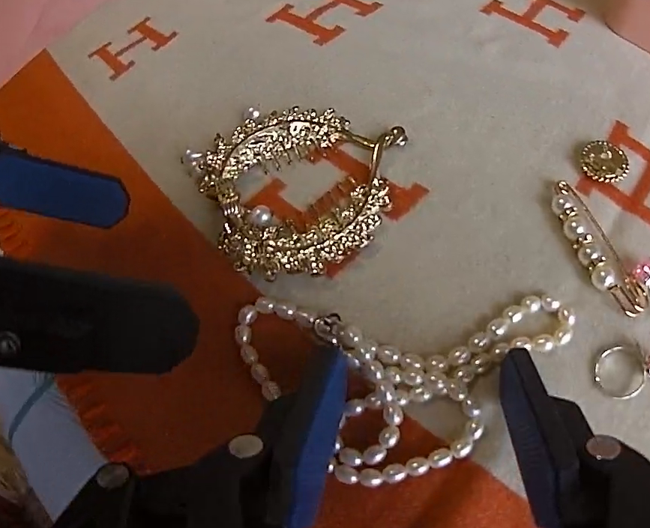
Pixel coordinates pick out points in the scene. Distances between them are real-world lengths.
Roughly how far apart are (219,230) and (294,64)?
0.09 meters

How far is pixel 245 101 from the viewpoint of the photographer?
18.6 centimetres

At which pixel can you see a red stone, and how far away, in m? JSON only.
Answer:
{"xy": [627, 370], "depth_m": 0.111}

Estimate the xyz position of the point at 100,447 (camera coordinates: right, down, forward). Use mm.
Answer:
(-77, 60, 131)

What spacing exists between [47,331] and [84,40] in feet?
0.87

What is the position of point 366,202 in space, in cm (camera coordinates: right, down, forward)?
(1.3, -2.0, 14.9)

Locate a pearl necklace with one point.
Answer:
[413,377]

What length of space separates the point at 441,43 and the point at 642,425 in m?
0.17

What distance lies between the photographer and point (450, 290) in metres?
0.13

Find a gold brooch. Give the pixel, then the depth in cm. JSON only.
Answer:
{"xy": [603, 162], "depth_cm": 14.1}

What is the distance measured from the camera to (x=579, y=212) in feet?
0.44

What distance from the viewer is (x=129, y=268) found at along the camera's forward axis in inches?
6.27

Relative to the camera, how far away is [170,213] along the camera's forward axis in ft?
0.55

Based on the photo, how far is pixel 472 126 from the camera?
0.525 feet

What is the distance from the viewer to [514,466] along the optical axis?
108 mm

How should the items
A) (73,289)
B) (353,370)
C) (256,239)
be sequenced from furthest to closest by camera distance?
(256,239) > (353,370) > (73,289)

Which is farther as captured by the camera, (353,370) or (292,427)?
(353,370)

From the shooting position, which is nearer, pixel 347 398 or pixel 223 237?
pixel 347 398

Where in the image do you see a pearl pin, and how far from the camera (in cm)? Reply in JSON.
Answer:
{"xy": [594, 250], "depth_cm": 12.8}

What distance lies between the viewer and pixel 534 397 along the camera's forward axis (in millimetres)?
88

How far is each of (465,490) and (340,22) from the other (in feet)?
0.67
